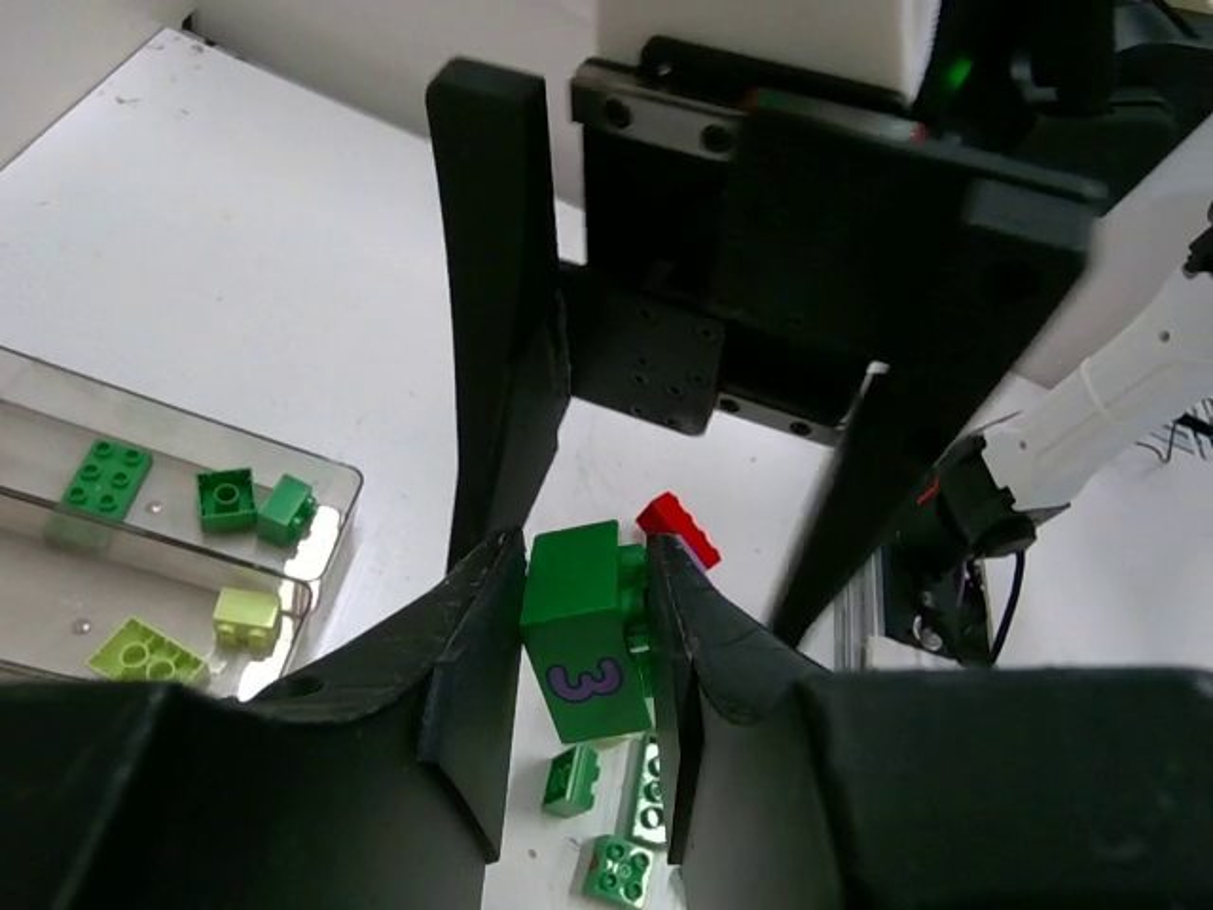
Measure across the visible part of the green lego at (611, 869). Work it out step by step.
Real size: about 3.6 cm
Edge pixels: (590, 864), (647, 879)
Apparent size = sqrt((647 - 590)^2 + (879 - 864)^2) = 59 px
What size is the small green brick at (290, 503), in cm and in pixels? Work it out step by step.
Real size: about 4.3 cm
Edge pixels: (271, 543), (301, 482)
Apparent size = sqrt((301 - 271)^2 + (543 - 482)^2) = 68 px
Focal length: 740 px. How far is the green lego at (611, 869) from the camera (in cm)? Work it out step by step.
Depth = focal length * real size / apparent size = 740 * 3.6 / 59 = 45.2 cm
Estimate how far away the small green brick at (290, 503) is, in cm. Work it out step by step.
Depth = focal length * real size / apparent size = 740 * 4.3 / 68 = 46.8 cm
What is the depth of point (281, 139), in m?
0.641
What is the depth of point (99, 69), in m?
0.591
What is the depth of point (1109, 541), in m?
0.783
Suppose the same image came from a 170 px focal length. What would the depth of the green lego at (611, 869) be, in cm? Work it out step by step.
Depth = focal length * real size / apparent size = 170 * 3.6 / 59 = 10.4 cm
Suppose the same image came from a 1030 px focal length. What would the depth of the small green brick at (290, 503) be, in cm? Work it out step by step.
Depth = focal length * real size / apparent size = 1030 * 4.3 / 68 = 65.1 cm
